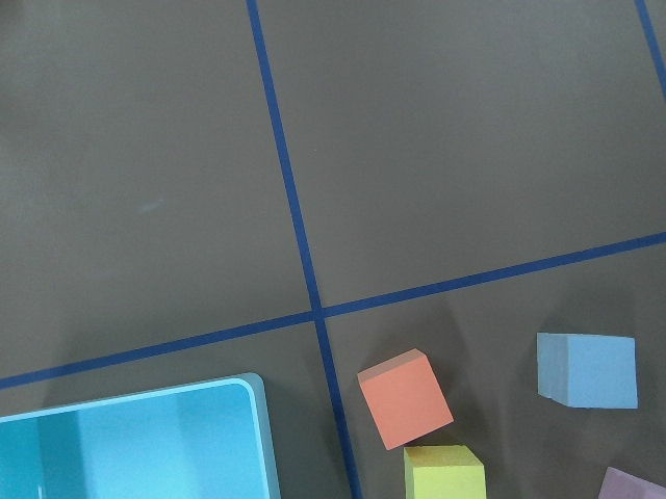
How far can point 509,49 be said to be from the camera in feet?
1.646

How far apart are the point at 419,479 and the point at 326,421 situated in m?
0.107

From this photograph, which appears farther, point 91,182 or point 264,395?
point 91,182

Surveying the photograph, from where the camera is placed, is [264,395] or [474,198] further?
[474,198]

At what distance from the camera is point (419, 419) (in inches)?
16.04

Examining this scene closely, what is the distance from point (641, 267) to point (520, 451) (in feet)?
0.715

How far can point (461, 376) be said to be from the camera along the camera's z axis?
0.470 m

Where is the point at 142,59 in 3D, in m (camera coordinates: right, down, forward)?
(-0.199, -0.200, 0.502)

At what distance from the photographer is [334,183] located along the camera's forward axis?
19.24 inches

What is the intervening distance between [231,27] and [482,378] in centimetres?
43.9

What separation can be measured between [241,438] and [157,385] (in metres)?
0.097

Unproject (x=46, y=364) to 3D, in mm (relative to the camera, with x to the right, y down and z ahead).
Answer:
(-281, 111, 473)

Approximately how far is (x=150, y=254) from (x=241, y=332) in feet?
0.396

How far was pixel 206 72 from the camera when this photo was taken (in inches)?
19.69

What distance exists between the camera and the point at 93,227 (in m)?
0.485

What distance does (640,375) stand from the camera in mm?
470

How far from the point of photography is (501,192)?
487mm

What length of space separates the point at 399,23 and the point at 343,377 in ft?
1.208

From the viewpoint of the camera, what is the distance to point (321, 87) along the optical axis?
0.498m

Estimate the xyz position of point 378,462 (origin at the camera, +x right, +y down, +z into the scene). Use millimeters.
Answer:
(43, 202, 462)
